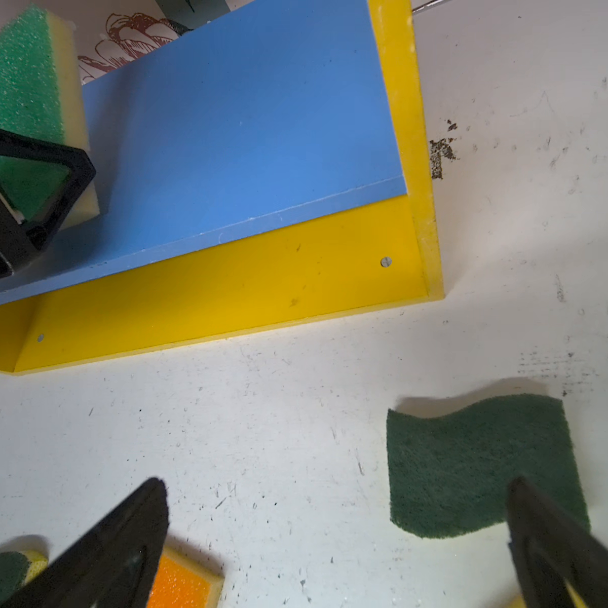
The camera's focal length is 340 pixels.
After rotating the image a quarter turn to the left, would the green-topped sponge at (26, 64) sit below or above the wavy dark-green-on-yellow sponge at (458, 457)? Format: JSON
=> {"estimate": "below"}
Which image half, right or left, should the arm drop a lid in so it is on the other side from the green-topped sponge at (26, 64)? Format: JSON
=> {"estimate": "right"}
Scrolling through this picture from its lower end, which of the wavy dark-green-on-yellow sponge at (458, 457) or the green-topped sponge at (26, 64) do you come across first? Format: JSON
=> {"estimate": "the wavy dark-green-on-yellow sponge"}
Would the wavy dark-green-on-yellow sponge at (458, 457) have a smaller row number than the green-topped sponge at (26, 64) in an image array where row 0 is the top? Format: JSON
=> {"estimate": "no"}
